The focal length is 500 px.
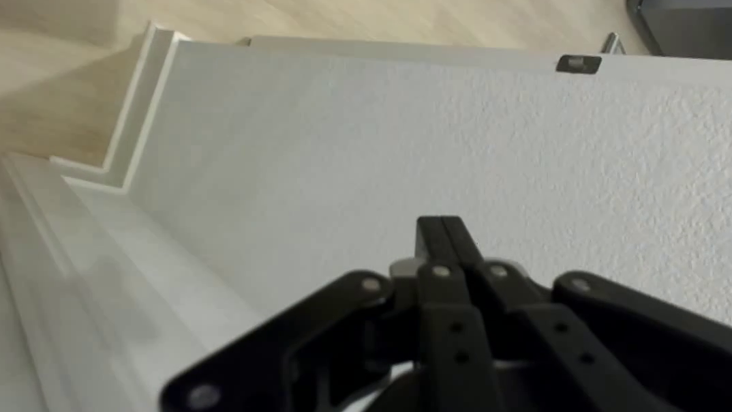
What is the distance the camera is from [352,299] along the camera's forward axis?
0.11m

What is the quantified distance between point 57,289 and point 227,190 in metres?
0.33

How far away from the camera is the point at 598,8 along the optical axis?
10.327 feet

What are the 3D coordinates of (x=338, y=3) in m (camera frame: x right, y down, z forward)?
(-0.094, -0.681, 1.661)

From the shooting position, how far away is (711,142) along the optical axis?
1.236 ft

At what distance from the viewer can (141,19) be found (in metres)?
1.20

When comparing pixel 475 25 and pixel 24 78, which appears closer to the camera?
pixel 24 78

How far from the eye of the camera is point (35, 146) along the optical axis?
1108mm

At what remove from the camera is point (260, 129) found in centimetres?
79.8

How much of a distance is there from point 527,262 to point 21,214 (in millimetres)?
702

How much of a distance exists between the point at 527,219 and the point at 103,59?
3.634 ft

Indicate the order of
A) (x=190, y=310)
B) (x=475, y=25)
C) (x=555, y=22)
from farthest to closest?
1. (x=555, y=22)
2. (x=475, y=25)
3. (x=190, y=310)

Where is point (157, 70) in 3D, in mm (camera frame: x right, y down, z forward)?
(-490, -317, 1148)

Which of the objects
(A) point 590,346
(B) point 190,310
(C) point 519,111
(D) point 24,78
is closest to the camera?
(A) point 590,346

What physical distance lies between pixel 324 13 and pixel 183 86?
2.416 ft

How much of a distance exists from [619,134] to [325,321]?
391 mm

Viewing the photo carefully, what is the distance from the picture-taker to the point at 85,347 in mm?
440

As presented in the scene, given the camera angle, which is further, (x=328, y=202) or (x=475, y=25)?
(x=475, y=25)

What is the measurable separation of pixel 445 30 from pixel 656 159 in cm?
188.2

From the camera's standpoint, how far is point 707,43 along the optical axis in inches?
144.53

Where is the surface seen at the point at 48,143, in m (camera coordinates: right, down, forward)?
(-0.731, -0.144, 1.123)

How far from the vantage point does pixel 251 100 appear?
2.751 ft

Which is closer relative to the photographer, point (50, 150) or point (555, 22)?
point (50, 150)
